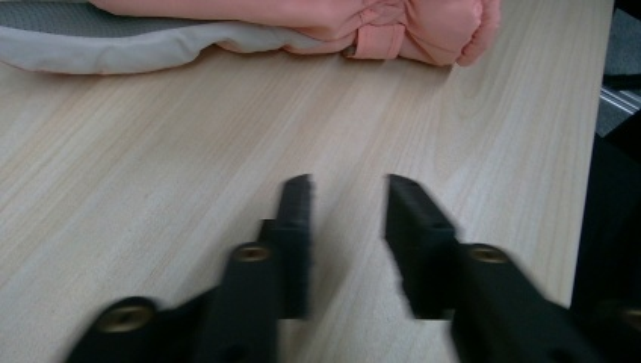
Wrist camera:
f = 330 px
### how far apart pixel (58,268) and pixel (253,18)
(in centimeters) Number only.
11.4

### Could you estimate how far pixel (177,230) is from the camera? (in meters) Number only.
0.122

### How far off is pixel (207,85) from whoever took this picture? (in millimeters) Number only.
147

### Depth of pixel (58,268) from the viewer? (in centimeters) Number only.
11.1

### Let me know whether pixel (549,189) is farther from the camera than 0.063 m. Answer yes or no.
yes

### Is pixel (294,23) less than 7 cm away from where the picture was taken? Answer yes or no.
no

